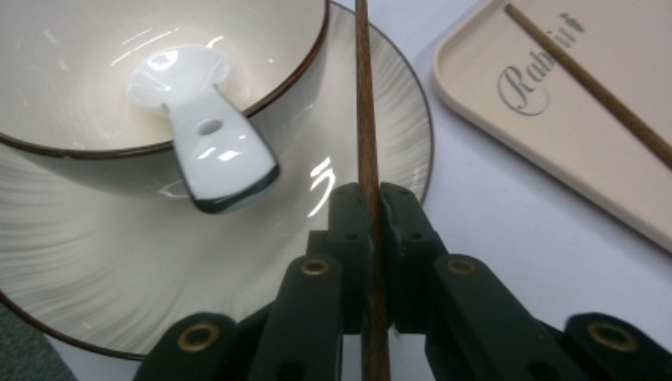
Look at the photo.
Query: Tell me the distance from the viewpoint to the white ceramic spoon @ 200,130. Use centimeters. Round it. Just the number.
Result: 7
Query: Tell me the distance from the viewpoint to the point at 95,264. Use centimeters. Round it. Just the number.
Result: 13
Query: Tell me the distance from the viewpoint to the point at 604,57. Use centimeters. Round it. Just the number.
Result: 21
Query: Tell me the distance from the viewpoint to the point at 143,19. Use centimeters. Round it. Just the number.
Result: 15
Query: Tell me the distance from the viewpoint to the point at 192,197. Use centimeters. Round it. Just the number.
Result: 6
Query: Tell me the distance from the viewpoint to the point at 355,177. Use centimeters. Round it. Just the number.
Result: 16
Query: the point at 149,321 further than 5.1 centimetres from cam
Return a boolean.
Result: True
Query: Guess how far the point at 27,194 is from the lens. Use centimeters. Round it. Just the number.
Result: 14
